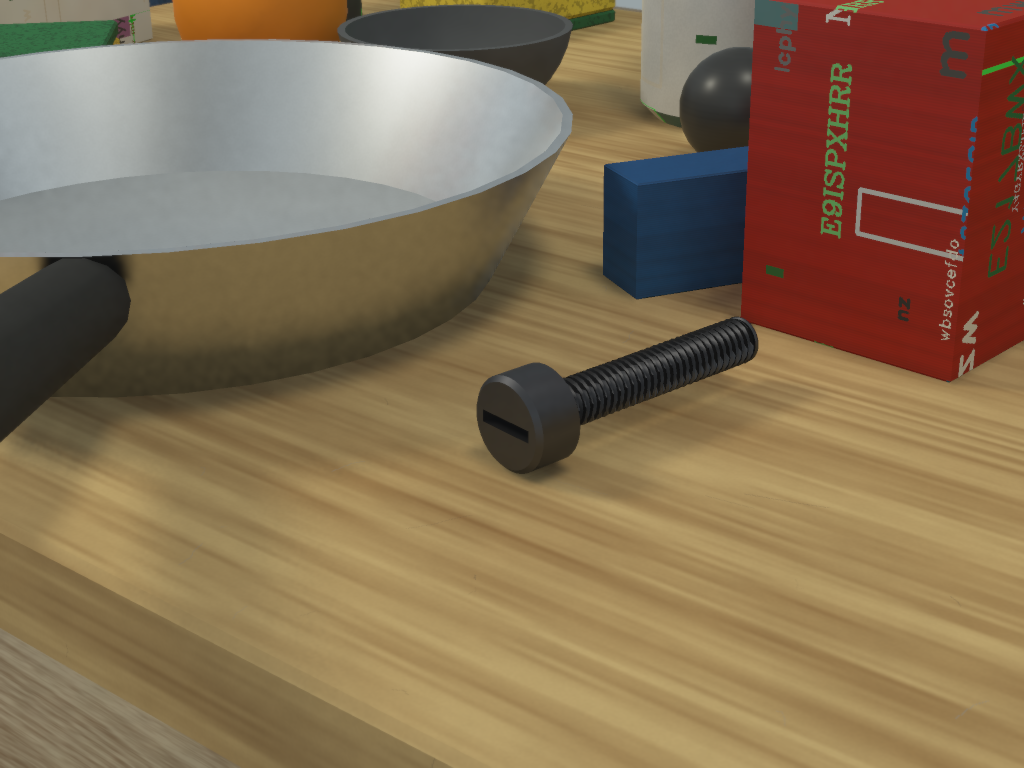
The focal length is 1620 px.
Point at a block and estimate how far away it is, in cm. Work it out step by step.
Location: (675, 222)
Edges: (668, 156), (685, 291)
Size in the image = sqrt((685 - 668)**2 + (291 - 156)**2) = 136 px
Physical size ~ 3.9 cm
Distance from the camera = focal length * physical size / size in the image = 1620 * 3.9 / 136 = 46.5 cm
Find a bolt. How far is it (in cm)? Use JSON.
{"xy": [555, 407], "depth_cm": 35.2}
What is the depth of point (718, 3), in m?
0.60
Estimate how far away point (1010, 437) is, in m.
0.38
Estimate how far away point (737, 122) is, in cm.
55.6
